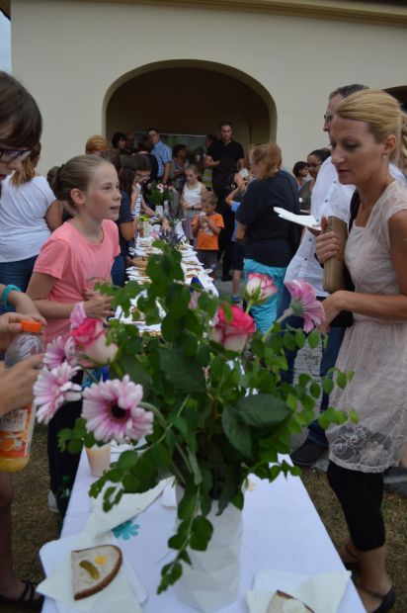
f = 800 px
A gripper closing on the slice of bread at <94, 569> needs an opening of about seven centimetres.
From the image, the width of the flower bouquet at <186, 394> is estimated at forty-one centimetres.
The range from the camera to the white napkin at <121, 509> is one hundred thirty centimetres.
